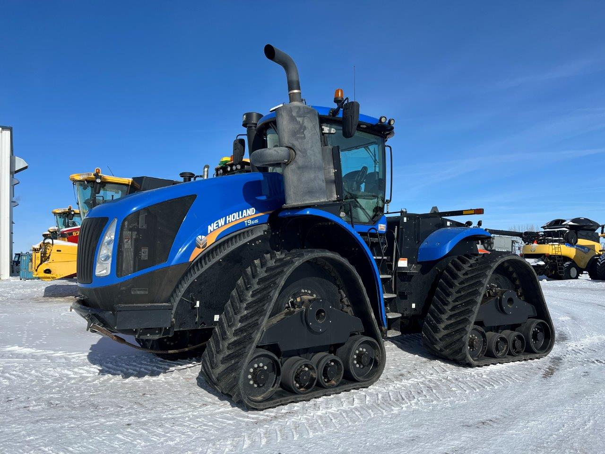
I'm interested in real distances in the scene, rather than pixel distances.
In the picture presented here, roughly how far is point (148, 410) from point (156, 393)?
1.43 ft

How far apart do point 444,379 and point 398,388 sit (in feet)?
1.93

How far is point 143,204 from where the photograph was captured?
3510mm

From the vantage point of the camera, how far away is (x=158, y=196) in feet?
11.7

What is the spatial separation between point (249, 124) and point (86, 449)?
11.6ft

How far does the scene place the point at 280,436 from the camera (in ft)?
9.93

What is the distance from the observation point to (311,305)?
371 centimetres

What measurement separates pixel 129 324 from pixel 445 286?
3442mm

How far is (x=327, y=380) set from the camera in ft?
12.7

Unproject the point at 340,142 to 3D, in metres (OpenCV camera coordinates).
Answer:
(0.39, -0.87, 4.75)

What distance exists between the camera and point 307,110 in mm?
3807

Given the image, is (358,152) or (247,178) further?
(358,152)

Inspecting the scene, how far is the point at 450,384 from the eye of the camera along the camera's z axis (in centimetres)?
430

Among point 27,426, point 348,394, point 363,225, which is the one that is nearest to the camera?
point 27,426

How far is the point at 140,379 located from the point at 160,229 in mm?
1758

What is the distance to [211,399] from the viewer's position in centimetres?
376

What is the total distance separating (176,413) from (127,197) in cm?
177

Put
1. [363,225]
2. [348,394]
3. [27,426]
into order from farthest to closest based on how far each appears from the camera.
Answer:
1. [363,225]
2. [348,394]
3. [27,426]

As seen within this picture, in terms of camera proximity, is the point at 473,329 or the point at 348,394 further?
the point at 473,329

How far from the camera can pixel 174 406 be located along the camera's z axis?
3.61m

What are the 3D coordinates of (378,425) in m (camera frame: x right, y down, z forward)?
(0.53, 1.40, 3.25)

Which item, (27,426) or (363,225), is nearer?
(27,426)

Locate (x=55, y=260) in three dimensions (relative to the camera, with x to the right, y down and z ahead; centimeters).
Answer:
(-782, 105, 1460)
